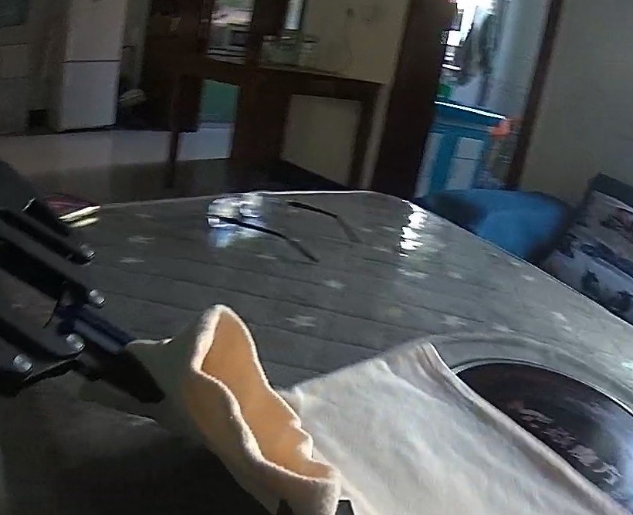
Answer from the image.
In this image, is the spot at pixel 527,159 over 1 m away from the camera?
yes
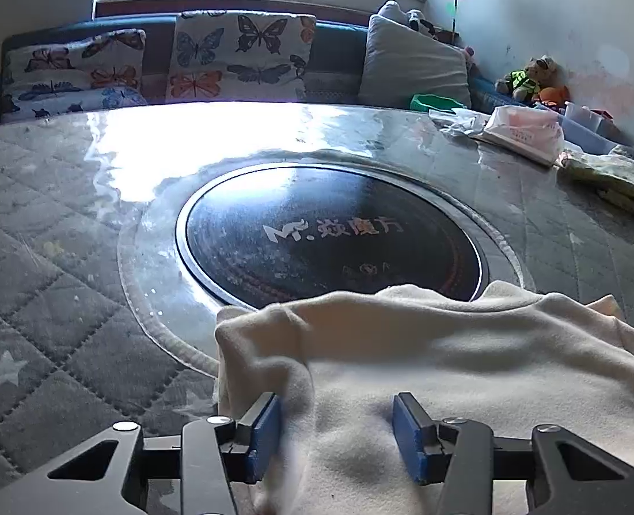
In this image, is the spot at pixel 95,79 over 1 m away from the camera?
yes
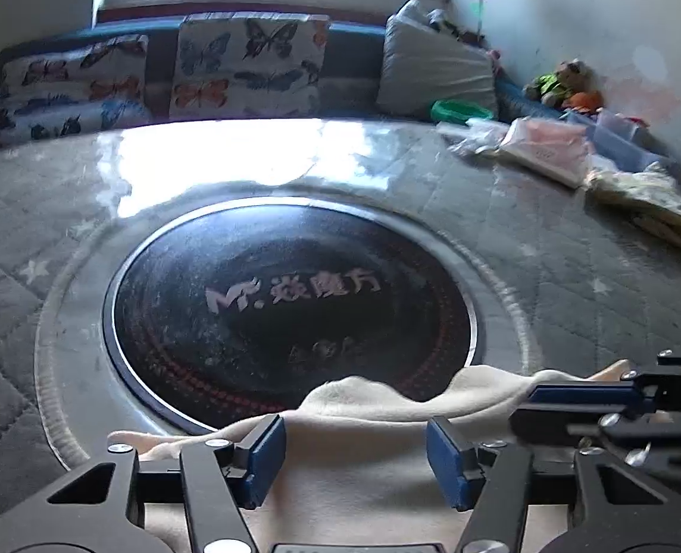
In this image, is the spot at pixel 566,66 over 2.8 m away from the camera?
no
